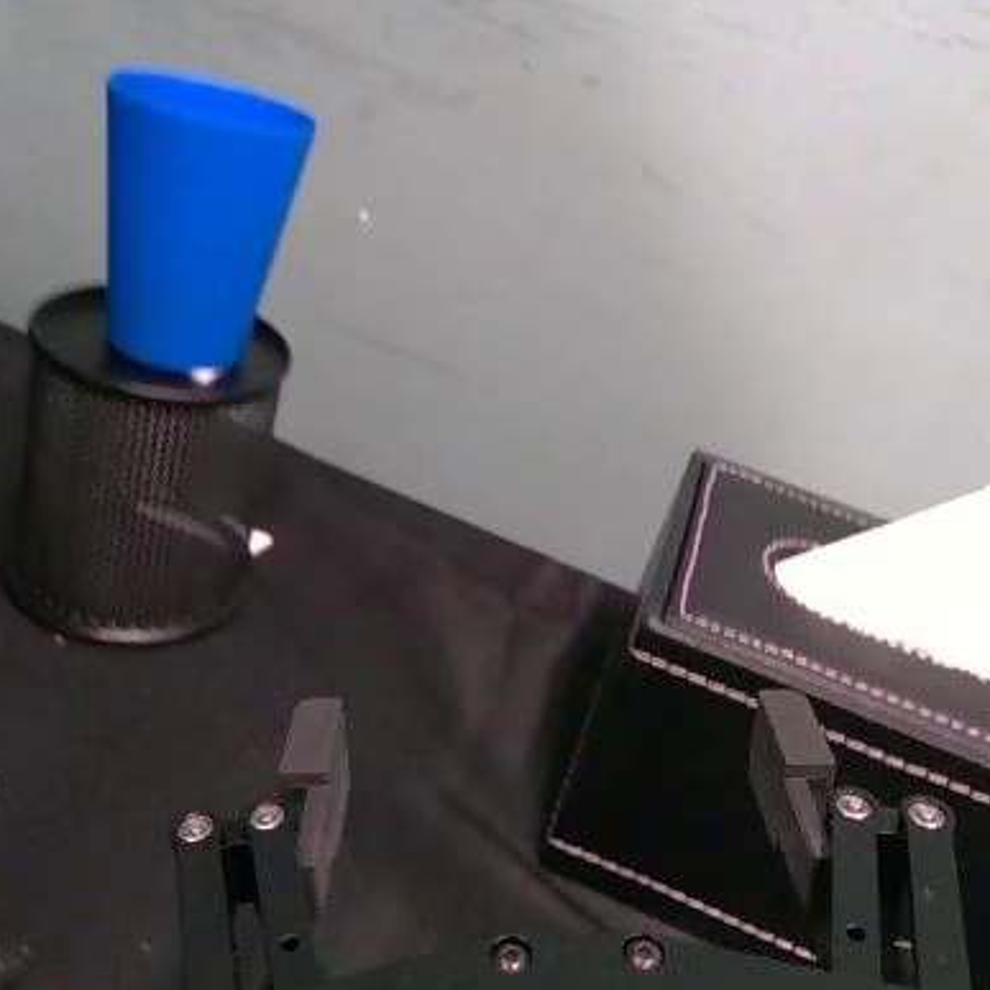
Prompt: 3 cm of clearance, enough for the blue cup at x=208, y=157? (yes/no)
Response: no

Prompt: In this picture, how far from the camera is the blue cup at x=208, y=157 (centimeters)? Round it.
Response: about 28 cm

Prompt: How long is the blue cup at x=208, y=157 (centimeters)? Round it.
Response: about 9 cm

